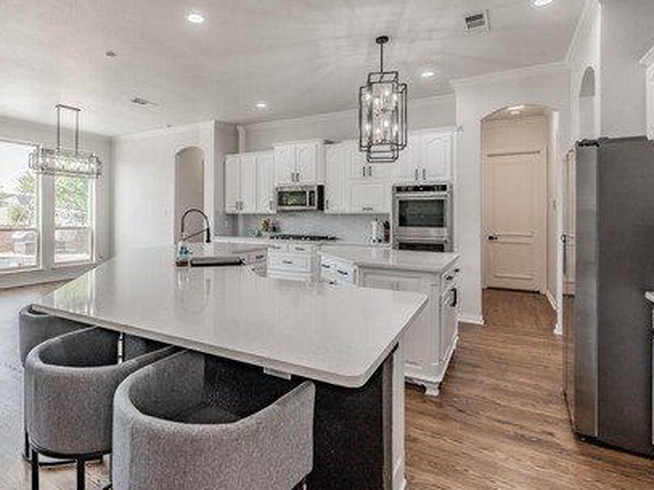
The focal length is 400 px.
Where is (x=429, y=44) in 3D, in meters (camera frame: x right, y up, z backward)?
(0.91, 1.86, -3.67)

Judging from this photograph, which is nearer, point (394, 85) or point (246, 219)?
point (394, 85)

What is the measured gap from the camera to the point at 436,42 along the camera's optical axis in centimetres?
365

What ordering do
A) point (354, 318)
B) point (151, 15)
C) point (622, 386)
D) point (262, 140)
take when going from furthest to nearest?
point (262, 140) > point (151, 15) > point (622, 386) > point (354, 318)

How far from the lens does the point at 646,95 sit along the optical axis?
2889mm

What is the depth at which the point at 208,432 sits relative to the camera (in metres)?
0.85

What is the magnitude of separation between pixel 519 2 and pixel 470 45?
754mm

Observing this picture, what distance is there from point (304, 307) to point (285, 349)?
19.4 inches

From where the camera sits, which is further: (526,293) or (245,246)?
(526,293)

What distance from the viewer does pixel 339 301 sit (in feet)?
5.63

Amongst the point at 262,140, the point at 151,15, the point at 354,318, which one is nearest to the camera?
the point at 354,318

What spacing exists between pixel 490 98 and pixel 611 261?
2981 mm

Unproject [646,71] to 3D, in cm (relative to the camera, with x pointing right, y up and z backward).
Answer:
(213, 119, -289)

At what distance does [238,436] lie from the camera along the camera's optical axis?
0.88 metres

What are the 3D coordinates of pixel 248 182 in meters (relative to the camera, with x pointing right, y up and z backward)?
(-1.35, 1.05, -6.36)

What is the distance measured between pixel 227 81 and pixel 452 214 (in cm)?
309

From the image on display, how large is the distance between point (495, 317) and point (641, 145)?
130 inches

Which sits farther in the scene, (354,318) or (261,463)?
(354,318)

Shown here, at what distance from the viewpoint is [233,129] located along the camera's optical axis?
6.72 m

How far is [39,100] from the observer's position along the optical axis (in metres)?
4.95

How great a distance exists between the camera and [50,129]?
6.56 metres

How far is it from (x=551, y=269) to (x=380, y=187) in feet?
9.78

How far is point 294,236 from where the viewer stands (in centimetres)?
621
